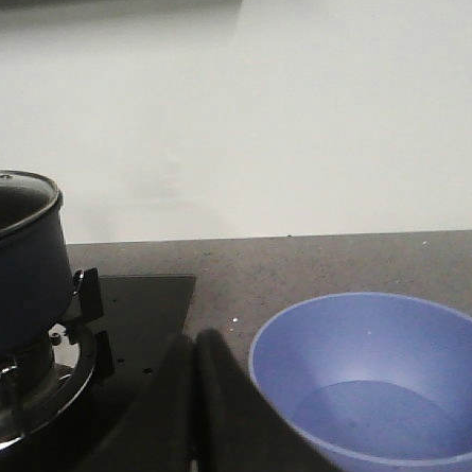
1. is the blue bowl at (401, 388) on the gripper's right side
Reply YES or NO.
YES
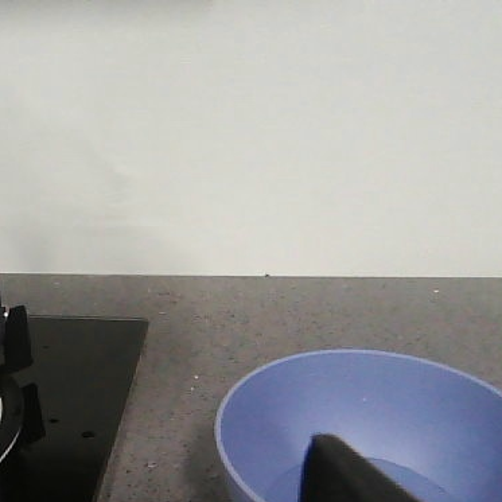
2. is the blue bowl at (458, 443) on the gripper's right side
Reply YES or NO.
YES
